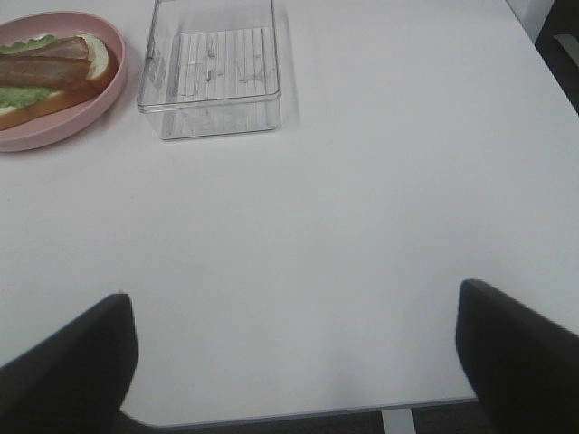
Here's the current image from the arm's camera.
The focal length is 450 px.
(1) How far forward, along the gripper's axis, is the tray @ <213, 73> from the tips of the jaws, in cm? A rough figure will do. Don't use digits.
Solution: Forty-two centimetres.
(2) Looking at the image, does the tray @ <213, 73> sit to the right of the end effector? Yes or no?
Solution: No.
